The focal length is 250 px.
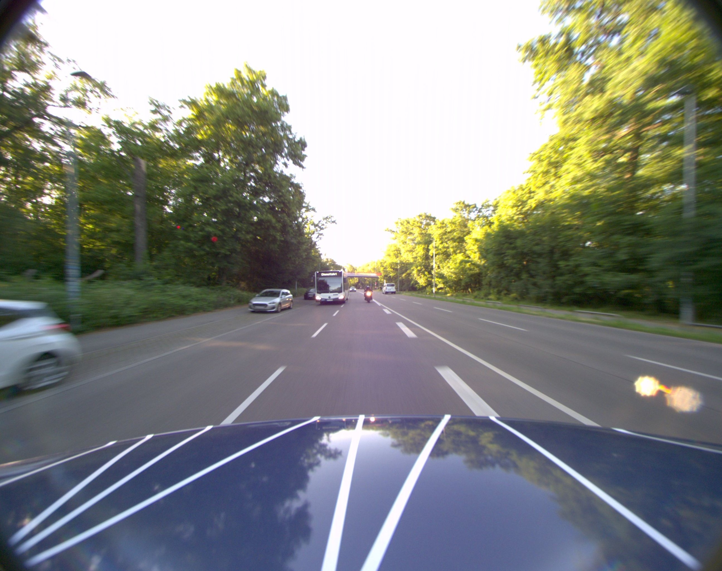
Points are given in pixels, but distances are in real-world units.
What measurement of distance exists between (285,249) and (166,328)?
14115mm

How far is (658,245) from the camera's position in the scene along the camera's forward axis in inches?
361

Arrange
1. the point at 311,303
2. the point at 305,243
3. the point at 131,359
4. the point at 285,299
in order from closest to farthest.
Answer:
the point at 131,359 → the point at 285,299 → the point at 305,243 → the point at 311,303

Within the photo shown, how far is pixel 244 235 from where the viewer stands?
18.2m

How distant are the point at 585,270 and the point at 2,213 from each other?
2914 centimetres

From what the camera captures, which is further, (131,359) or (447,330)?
(447,330)

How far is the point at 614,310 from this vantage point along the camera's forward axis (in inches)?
552

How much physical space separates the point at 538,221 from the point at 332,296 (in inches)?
633

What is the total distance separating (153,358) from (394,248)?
75164 mm

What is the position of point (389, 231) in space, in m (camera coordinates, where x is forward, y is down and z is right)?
(77.24, -17.17, 8.19)

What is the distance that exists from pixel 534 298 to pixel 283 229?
20040 millimetres

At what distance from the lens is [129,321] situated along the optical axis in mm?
10071

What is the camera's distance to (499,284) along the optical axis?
25.8m

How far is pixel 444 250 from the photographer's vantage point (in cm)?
4251

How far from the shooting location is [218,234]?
58.1 feet

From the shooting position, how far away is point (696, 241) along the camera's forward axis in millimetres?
8634

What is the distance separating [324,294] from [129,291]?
1231cm

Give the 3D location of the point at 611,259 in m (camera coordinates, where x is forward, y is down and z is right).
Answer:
(13.10, -1.50, 12.86)

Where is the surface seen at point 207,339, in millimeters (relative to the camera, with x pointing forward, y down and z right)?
(8563, 1735, -5236)

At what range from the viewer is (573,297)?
15.9m

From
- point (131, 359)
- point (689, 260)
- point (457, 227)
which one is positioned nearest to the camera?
point (131, 359)

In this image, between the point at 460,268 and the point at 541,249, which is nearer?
the point at 541,249
